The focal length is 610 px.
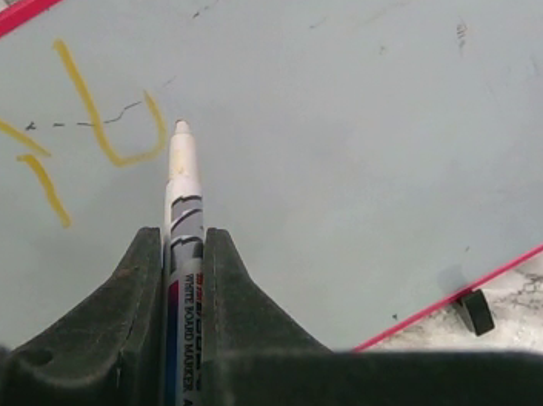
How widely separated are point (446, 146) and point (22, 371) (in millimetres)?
289

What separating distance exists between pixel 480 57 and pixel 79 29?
174mm

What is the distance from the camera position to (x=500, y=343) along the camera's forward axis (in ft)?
1.35

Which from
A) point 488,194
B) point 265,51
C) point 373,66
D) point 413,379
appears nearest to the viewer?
point 413,379

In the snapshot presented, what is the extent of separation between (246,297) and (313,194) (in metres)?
0.19

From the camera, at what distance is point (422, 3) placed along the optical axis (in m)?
0.24

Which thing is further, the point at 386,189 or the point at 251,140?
the point at 386,189

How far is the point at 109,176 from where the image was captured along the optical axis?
238 mm

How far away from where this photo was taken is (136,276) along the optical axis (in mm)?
109

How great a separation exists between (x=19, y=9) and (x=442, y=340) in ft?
1.11

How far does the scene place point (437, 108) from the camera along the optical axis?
283 mm

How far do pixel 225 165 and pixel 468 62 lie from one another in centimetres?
11.6

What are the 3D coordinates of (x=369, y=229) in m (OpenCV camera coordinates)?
(0.051, 0.014, 0.325)

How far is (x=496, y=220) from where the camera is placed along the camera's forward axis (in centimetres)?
36.3

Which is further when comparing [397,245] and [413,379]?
[397,245]

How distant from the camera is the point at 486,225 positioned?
362 mm

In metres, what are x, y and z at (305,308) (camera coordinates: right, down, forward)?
(0.018, 0.059, 0.351)

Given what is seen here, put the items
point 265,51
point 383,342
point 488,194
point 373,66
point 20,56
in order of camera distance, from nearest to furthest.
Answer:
1. point 20,56
2. point 265,51
3. point 373,66
4. point 488,194
5. point 383,342

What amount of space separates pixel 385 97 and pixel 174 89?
0.10m

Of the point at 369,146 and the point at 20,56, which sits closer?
the point at 20,56

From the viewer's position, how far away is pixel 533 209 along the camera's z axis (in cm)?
37.0

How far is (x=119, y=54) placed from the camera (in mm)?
205

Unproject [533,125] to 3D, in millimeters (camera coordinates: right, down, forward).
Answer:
(132, -40, 316)
